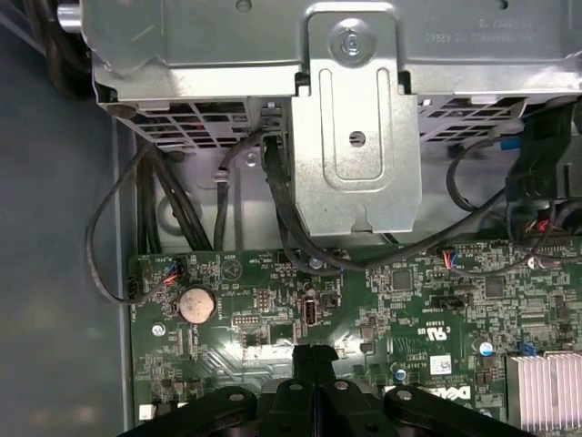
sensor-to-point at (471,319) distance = 22cm
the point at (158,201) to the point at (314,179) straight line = 13cm
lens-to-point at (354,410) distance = 9cm
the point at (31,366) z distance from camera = 13cm
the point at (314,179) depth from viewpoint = 13cm
